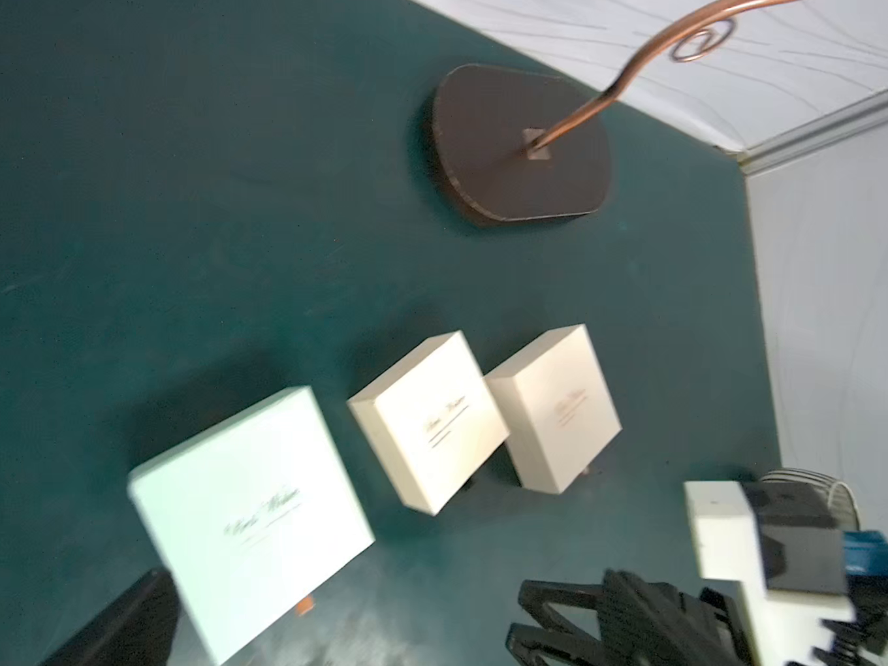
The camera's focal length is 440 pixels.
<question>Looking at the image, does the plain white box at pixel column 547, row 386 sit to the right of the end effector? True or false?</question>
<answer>true</answer>
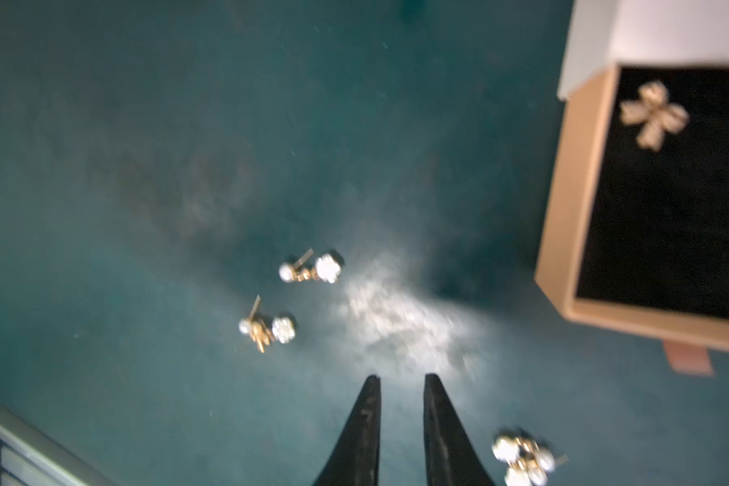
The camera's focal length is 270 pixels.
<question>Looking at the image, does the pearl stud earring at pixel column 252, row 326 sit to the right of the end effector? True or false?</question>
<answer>false</answer>
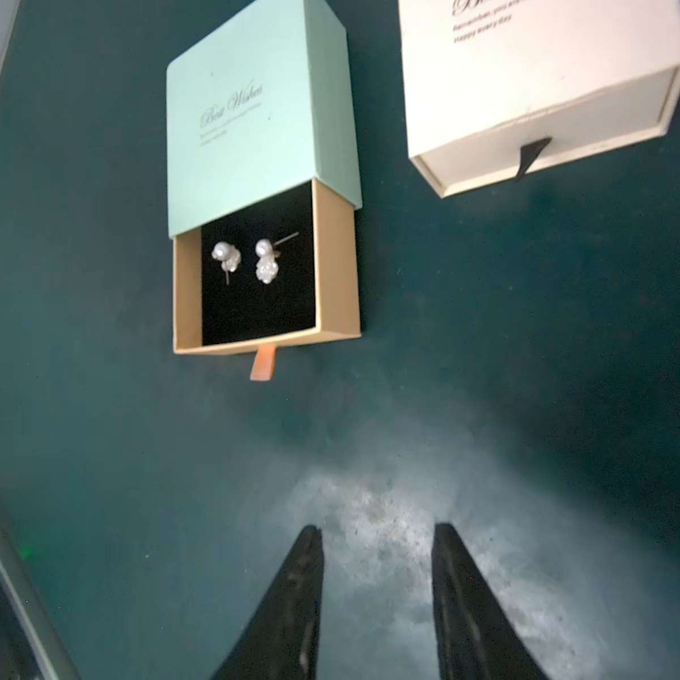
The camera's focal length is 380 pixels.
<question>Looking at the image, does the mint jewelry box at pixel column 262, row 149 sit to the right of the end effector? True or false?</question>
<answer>false</answer>
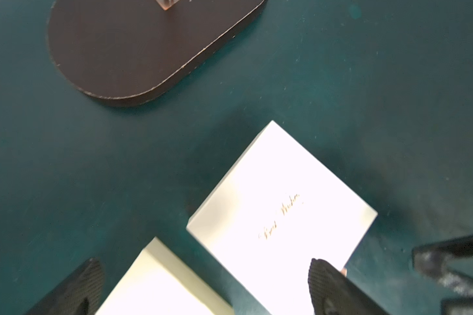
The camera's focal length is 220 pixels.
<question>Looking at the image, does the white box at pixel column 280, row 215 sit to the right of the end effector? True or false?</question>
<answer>true</answer>
